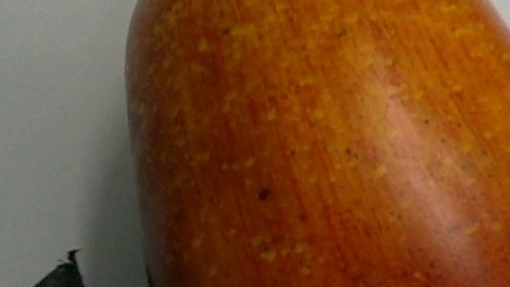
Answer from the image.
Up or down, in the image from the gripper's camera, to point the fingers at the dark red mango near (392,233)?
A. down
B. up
B. up
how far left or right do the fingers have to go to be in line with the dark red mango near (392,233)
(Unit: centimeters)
0.2cm to the right
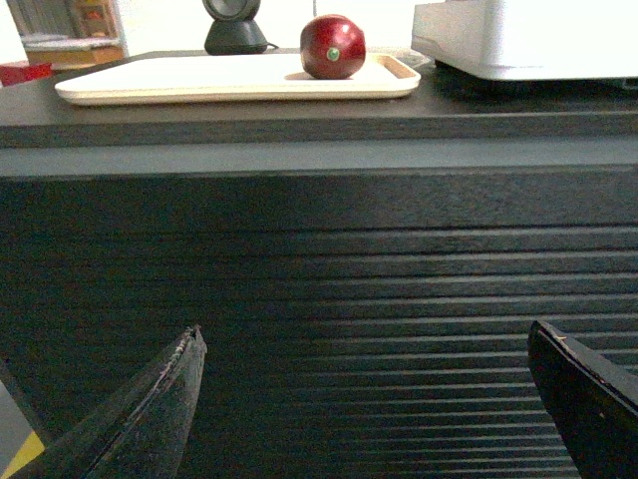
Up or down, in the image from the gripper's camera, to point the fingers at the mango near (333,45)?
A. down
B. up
B. up
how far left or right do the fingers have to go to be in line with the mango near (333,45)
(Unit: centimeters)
0.3cm to the left
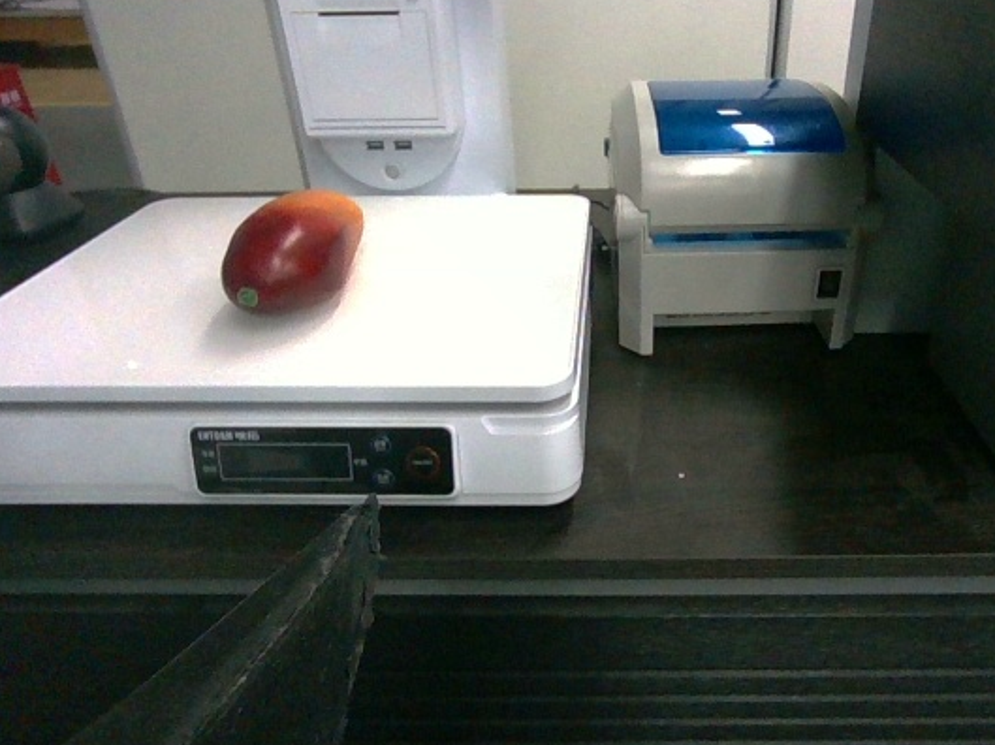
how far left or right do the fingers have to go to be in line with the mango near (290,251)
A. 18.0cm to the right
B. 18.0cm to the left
B. 18.0cm to the left
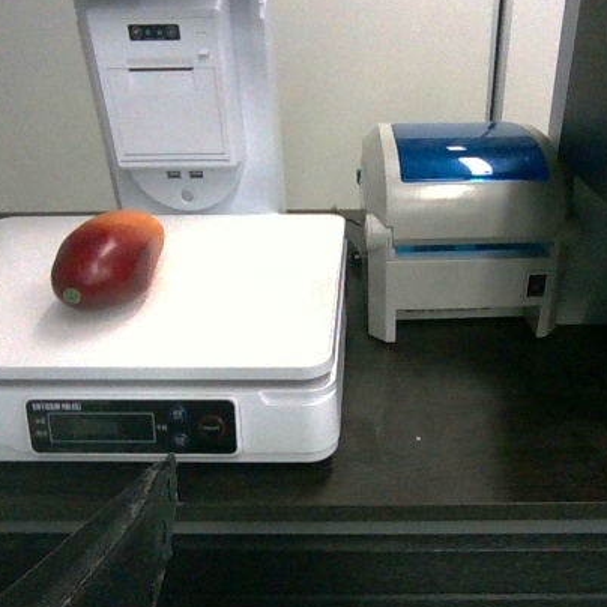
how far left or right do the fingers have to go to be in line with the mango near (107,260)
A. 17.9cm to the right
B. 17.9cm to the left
B. 17.9cm to the left
